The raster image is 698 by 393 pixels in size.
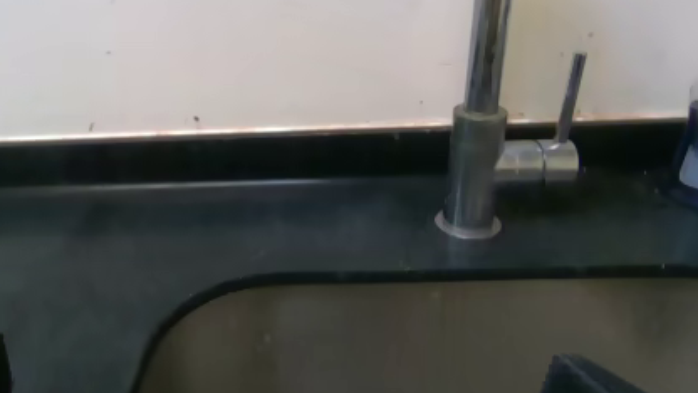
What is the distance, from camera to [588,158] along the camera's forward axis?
51.8 centimetres

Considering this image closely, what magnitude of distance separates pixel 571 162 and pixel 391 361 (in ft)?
0.625

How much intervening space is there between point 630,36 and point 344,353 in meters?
0.352

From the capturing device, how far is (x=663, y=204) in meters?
0.475

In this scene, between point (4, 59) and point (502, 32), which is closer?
point (502, 32)

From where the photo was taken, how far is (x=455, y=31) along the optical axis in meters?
0.470

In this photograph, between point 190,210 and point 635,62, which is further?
point 635,62

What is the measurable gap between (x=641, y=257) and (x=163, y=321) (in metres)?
0.324

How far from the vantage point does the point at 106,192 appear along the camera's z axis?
47.9 cm

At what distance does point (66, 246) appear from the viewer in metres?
0.405

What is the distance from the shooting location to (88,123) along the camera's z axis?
0.478 meters

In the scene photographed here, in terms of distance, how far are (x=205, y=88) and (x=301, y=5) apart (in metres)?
0.110

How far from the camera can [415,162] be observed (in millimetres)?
502

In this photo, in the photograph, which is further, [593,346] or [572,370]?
[593,346]

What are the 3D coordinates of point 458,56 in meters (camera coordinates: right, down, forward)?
(0.091, -0.120, 0.480)

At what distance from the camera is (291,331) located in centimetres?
39.1

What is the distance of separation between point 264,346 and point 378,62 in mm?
253

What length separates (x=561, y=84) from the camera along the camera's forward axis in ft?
1.647

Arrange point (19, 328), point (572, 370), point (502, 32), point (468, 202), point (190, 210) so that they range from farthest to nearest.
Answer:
1. point (190, 210)
2. point (468, 202)
3. point (502, 32)
4. point (19, 328)
5. point (572, 370)

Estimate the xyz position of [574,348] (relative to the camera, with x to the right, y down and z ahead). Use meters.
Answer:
(0.157, 0.107, 0.416)

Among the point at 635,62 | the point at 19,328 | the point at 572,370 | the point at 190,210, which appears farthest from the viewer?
the point at 635,62

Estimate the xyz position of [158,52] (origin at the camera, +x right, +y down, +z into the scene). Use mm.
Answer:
(-165, -124, 455)

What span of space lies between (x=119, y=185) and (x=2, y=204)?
10.5 centimetres
